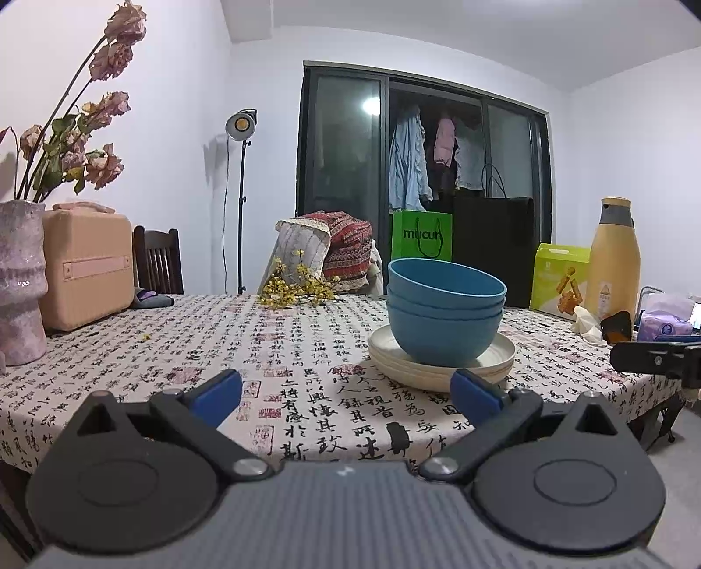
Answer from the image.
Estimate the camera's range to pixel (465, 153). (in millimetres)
3229
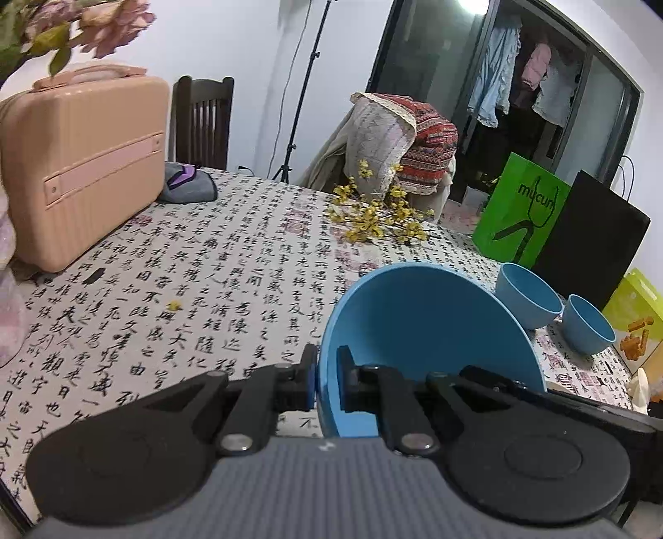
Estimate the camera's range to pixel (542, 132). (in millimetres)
2959
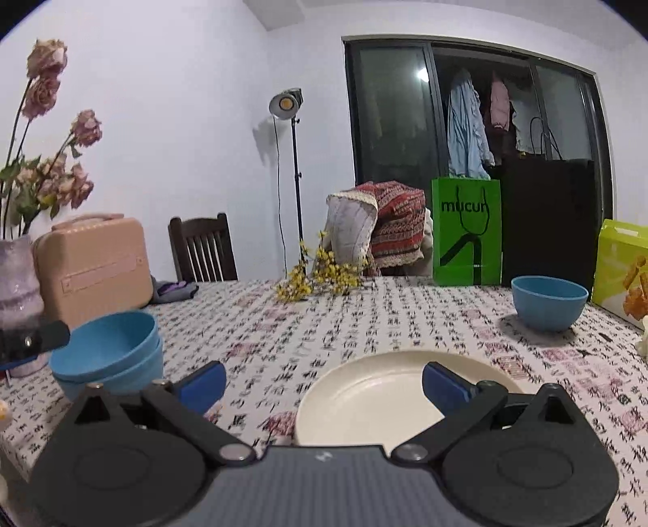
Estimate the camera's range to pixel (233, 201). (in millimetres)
1602
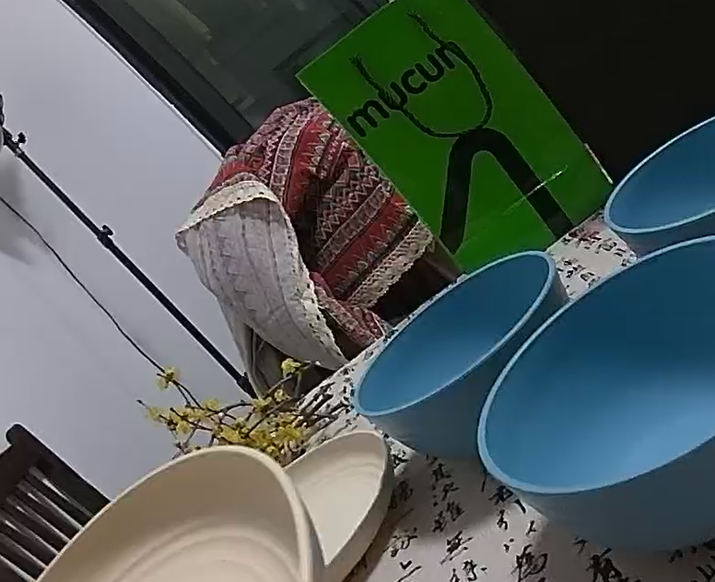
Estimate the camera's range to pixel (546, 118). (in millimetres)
641
